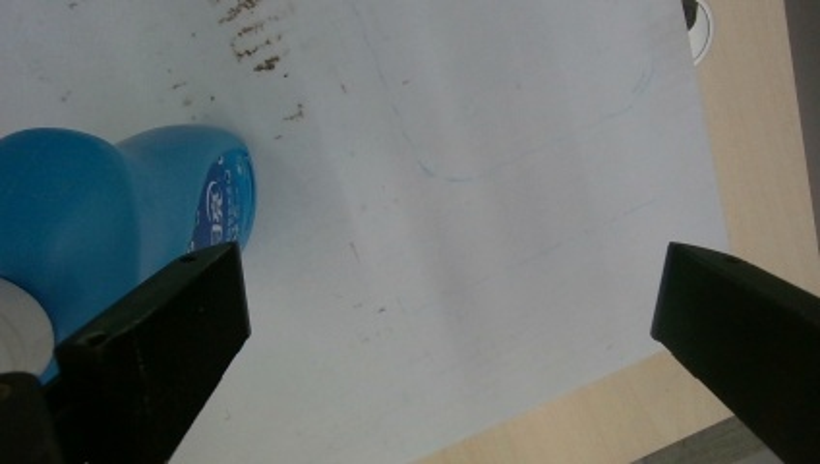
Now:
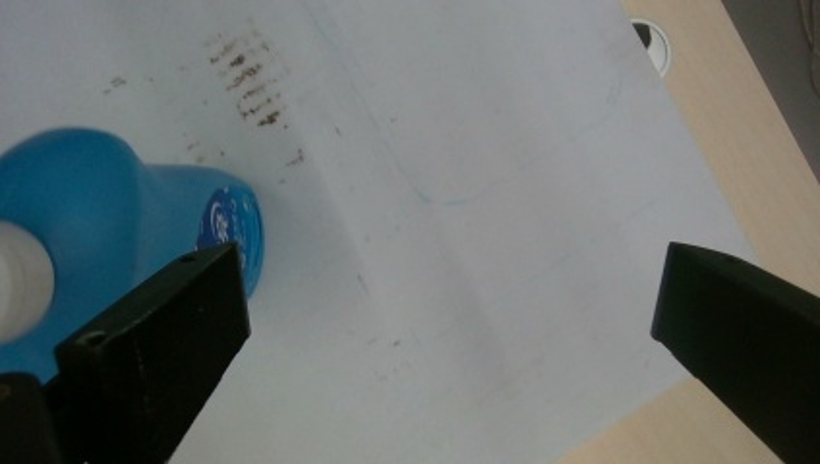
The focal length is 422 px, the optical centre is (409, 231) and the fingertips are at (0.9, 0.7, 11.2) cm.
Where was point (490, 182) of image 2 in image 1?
[497, 162]
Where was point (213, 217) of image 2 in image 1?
[209, 199]
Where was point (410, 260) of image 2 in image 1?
[405, 232]
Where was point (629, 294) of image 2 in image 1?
[610, 285]
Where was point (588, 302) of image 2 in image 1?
[571, 289]
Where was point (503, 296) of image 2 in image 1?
[491, 276]
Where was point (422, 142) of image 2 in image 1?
[433, 111]
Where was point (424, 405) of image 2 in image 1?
[402, 365]
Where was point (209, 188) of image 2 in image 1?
[204, 164]
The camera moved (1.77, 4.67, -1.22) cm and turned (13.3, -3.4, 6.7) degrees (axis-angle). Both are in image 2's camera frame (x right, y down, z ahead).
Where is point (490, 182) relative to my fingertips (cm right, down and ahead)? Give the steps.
Same point in image 1: (497, 162)
Lens distortion: small
Without the rotation = (497, 162) rotated by (-13.3, 3.4, -6.7) degrees = (519, 249)
Parallax in y = 249 - 182 = 67 px
Pixels from centre = 249 - 231 = 18 px
Depth = (focal length * move down - pixels from centre * move ahead) / parallax = (422 * 4.67 - 18 * (-1.22)) / 67 = (1970.74 - (-21.96)) / 67 = 1992.7 / 67 = 29.7 cm
Right of the camera = (x - centre x) * depth / focal length = (490 - 409) * 29.7 / 422 = 5.7 cm
Down from the camera = (y - centre y) * depth / focal length = (182 - 231) * 29.7 / 422 = -3.4 cm
From the fingertips = (right, down, depth) - fingertips = (5.7, -3.4, 29.7) - (0.9, 0.7, 11.2) = (4.8, -4.1, 18.5) cm
Would the fingertips close on that exact spot? no
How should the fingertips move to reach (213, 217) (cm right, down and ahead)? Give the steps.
Same point in image 1: (209, 199)
Lens distortion: small
Without the rotation = (209, 199) rotated by (-13.3, 3.4, -6.7) degrees = (239, 319)
Parallax in y = 319 - 217 = 102 px
Pixels from centre = 319 - 231 = 88 px
Depth = (focal length * move down - pixels from centre * move ahead) / parallax = (422 * 4.67 - 88 * (-1.22)) / 102 = (1970.74 - (-107.36)) / 102 = 2078.1 / 102 = 20.4 cm
Right of the camera = (x - centre x) * depth / focal length = (213 - 409) * 20.4 / 422 = -9.5 cm
Down from the camera = (y - centre y) * depth / focal length = (217 - 231) * 20.4 / 422 = -0.7 cm
From the fingertips = (right, down, depth) - fingertips = (-9.5, -0.7, 20.4) - (0.9, 0.7, 11.2) = (-10.4, -1.4, 9.2) cm
Would the fingertips close on that exact spot? no
